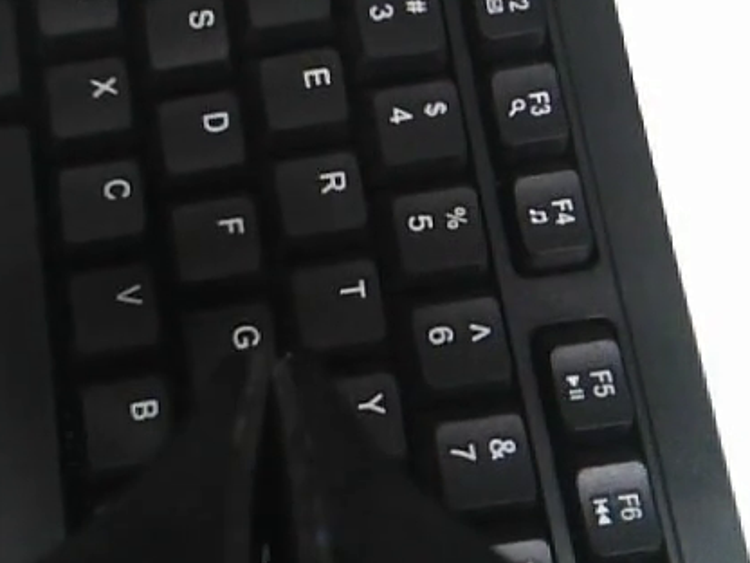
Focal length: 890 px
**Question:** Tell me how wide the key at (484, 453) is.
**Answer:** Maybe 1.5 centimeters.

